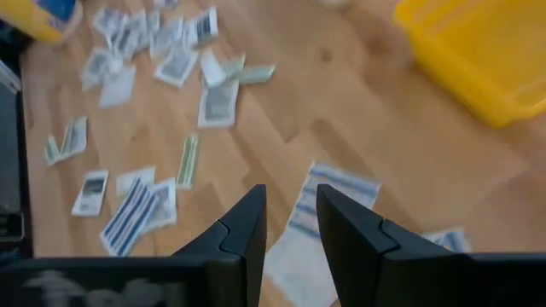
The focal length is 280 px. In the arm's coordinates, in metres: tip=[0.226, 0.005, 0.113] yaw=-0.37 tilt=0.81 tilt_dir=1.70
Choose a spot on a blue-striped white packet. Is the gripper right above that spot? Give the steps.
Blue-striped white packet: at (120, 234)
Spot straight below the gripper: (358, 222)
Error right in the image ≈ -0.260 m
Error up in the image ≈ -0.007 m
Image right, in the arm's axes = (cos(yaw), sin(yaw)) = (cos(-0.37), sin(-0.37)) = (0.932, -0.362)
Image up, in the arm's axes = (-sin(yaw), cos(yaw)) = (0.362, 0.932)
Move = error right × image right + error up × image up = -0.260 × (0.932, -0.362) + (-0.007) × (0.362, 0.932) = (-0.245, 0.088) m
New position = tip + move = (0.226, 0.005) + (-0.245, 0.088) = (-0.019, 0.093) m
Length of the move = √((-0.245)² + 0.088²) = 0.260 m
Lined up (within 0.02 m)? 0.260 ≥ 0.02, so no
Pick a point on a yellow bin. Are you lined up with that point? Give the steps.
Yellow bin: at (479, 37)
Spot straight below the gripper: (358, 222)
Error right in the image ≈ 0.108 m
Error up in the image ≈ 0.142 m
Image right, in the arm's axes = (cos(yaw), sin(yaw)) = (cos(-0.37), sin(-0.37)) = (0.932, -0.362)
Image up, in the arm's axes = (-sin(yaw), cos(yaw)) = (0.362, 0.932)
Move = error right × image right + error up × image up = 0.108 × (0.932, -0.362) + 0.142 × (0.362, 0.932) = (0.152, 0.093) m
New position = tip + move = (0.226, 0.005) + (0.152, 0.093) = (0.378, 0.098) m
Length of the move = √(0.152² + 0.093²) = 0.178 m
Lined up (within 0.02 m)? 0.178 ≥ 0.02, so no
